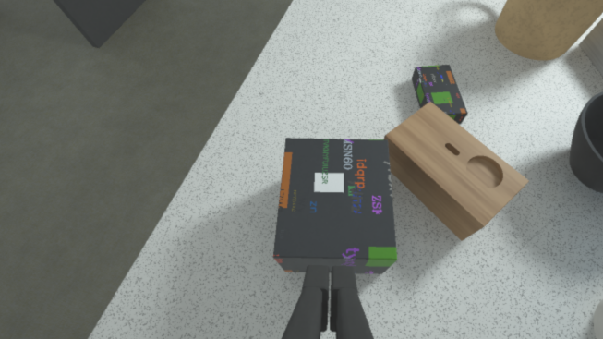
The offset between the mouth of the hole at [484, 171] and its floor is 0.5 cm.
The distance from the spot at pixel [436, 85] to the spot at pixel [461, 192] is 13.6 cm.
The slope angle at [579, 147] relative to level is 67°.
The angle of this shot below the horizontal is 63°.
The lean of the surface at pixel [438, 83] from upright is 90°.
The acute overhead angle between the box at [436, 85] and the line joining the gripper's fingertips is 83°.
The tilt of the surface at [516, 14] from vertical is 2°.
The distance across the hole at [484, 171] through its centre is 3.0 cm.
